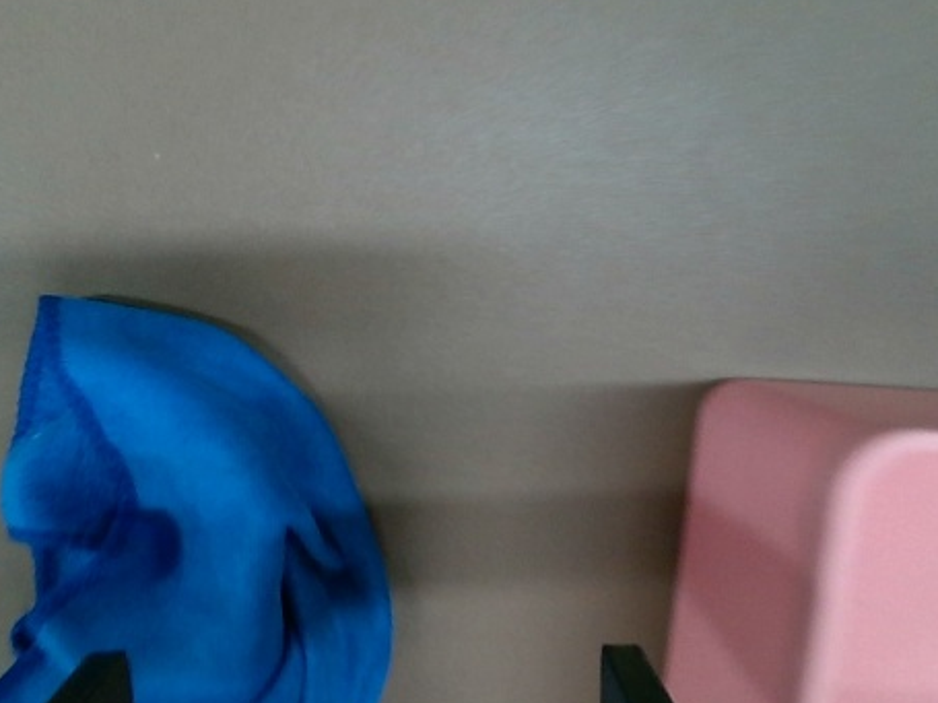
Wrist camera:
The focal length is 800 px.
The pink bin at pixel column 875, row 615 sits on which side of the fingers, left or right? Format: JSON
Answer: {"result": "right"}
